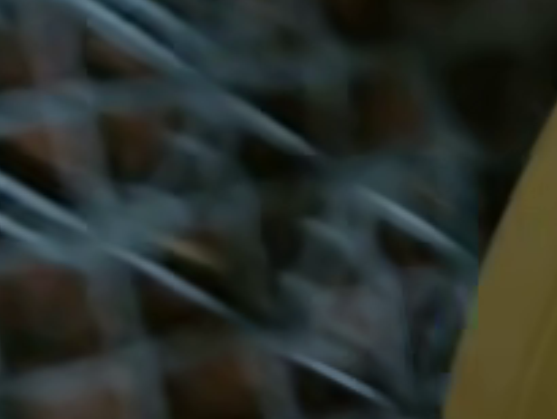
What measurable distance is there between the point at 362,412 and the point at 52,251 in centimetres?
10.3

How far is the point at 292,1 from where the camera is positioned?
279 mm

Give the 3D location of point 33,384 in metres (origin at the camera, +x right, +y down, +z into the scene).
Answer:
(-0.065, 0.048, 0.255)

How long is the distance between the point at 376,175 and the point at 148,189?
70 millimetres

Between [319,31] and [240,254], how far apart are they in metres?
0.074

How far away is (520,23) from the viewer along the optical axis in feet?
0.980

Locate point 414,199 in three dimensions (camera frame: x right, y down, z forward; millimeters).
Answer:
(45, -3, 286)

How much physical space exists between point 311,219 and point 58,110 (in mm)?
78

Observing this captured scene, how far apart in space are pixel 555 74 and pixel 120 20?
0.147m

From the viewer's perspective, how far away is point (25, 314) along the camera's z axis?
0.837ft

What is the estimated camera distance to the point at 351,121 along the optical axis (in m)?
0.282

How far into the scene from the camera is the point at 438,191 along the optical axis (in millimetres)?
288

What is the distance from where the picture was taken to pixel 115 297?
26.1 centimetres

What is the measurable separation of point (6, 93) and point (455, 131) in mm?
136

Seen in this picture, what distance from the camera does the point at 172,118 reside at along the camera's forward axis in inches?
10.55

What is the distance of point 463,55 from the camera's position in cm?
29.3

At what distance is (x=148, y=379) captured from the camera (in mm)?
262

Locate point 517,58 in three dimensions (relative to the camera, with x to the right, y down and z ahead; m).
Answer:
(0.083, -0.053, 0.299)
